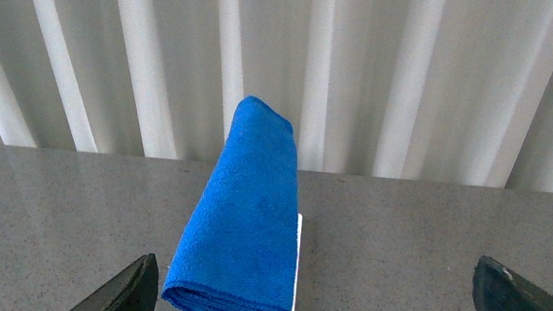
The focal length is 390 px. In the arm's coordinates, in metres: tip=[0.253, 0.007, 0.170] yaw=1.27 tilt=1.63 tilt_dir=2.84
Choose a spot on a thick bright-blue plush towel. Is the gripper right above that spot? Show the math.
Thick bright-blue plush towel: at (242, 223)
Spot straight below the gripper: below the image
Error right in the image ~ -0.035 m
Error up in the image ~ 0.209 m
Image right, in the arm's axes = (cos(yaw), sin(yaw)) = (cos(1.27), sin(1.27)) = (0.296, 0.955)
Image up, in the arm's axes = (-sin(yaw), cos(yaw)) = (-0.955, 0.296)
Move = error right * image right + error up * image up = -0.035 * (0.296, 0.955) + 0.209 * (-0.955, 0.296) = (-0.210, 0.028) m
Target = tip + move = (0.253, 0.007) + (-0.210, 0.028) = (0.043, 0.035) m
Length of the move = sqrt((-0.210)**2 + 0.028**2) = 0.212 m
Lined up (within 0.02 m)? 0.212 >= 0.02, so no
